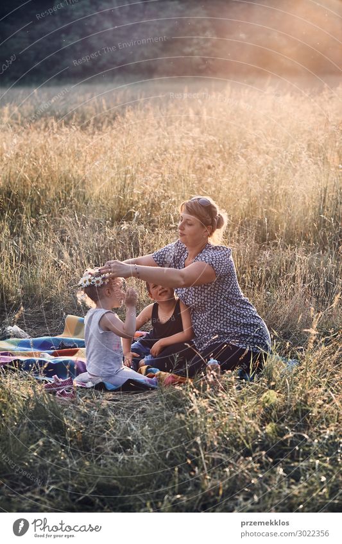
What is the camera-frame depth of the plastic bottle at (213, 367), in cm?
360.5
